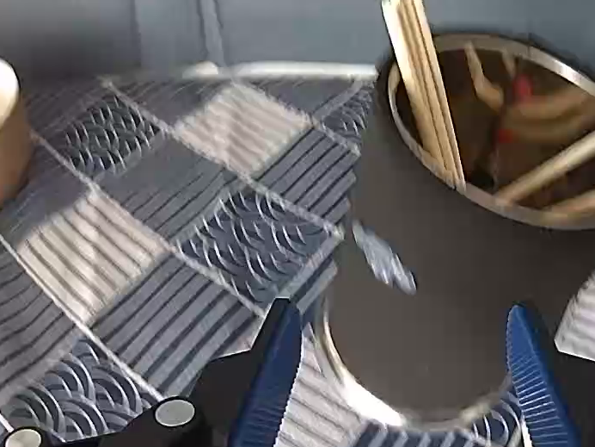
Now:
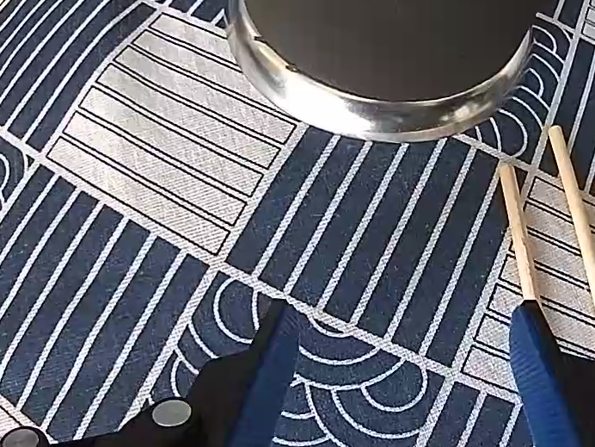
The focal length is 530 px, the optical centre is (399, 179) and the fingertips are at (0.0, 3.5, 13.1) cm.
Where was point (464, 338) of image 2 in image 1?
out of view
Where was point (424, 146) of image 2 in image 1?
[438, 435]
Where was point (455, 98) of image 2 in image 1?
[464, 404]
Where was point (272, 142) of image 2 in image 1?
[344, 429]
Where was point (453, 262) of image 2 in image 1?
out of view
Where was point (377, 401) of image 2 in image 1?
out of view
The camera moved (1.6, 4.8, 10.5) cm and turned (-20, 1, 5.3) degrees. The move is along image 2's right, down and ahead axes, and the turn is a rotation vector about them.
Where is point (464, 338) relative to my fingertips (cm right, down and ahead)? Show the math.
Match in image 1: out of view, so can't triangulate
Estimated depth ≈ 14.9 cm
Right of the camera = (x - centre x) · depth / focal length = (464 - 399) · 14.9 / 530 = 1.8 cm
Down from the camera = (y - centre y) · depth / focal length = (338 - 179) · 14.9 / 530 = 4.5 cm
Offset = (right, down, depth) - fingertips = (1.8, 4.5, 14.9) - (0.0, 3.5, 13.1) = (1.8, 1.0, 1.8) cm
Between the fingers? maybe
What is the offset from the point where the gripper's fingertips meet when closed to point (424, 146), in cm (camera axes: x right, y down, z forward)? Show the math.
Match in image 1: (438, 435)
Lens distortion: too large to triangulate
Estimated depth ≈ 17.5 cm
Right of the camera = (x - centre x) · depth / focal length = (424 - 399) · 17.5 / 530 = 0.8 cm
Down from the camera = (y - centre y) · depth / focal length = (146 - 179) · 17.5 / 530 = -1.1 cm
Offset = (right, down, depth) - fingertips = (0.8, -1.1, 17.5) - (0.0, 3.5, 13.1) = (0.8, -4.6, 4.4) cm
Between the fingers? no
